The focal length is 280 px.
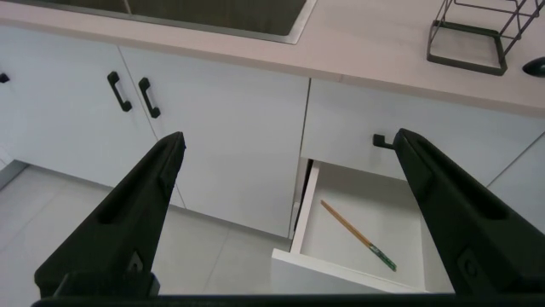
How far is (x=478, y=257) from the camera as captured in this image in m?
0.077

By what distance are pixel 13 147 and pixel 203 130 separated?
3.001ft

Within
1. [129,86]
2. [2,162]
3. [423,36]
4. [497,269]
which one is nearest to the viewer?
[497,269]

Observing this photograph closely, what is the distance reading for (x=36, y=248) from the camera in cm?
102.4

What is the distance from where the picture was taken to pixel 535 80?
1.417 feet

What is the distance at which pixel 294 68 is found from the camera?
453 millimetres

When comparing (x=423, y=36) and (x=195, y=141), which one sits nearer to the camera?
(x=423, y=36)

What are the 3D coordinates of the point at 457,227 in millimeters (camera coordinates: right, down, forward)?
(59, 22, 86)

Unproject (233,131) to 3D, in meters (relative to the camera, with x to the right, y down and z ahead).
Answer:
(-0.084, -0.056, 0.623)

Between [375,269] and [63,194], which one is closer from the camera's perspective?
[375,269]

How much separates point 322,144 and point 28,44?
0.693 metres

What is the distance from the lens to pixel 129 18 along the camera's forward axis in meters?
0.565

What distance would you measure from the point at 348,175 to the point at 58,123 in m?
0.877

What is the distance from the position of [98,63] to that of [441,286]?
0.874 metres

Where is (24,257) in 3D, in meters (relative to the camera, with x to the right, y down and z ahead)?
(-0.909, 0.371, 1.006)

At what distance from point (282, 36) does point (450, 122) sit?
13.03 inches

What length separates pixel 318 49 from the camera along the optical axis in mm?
487

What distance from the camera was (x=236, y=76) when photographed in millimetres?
510

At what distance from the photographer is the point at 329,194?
29.85 inches

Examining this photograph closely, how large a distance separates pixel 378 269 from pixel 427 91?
0.428m

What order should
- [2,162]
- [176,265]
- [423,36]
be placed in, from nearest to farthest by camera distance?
1. [423,36]
2. [176,265]
3. [2,162]

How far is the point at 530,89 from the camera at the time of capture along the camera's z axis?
415mm

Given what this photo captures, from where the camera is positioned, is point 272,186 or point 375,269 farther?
point 272,186
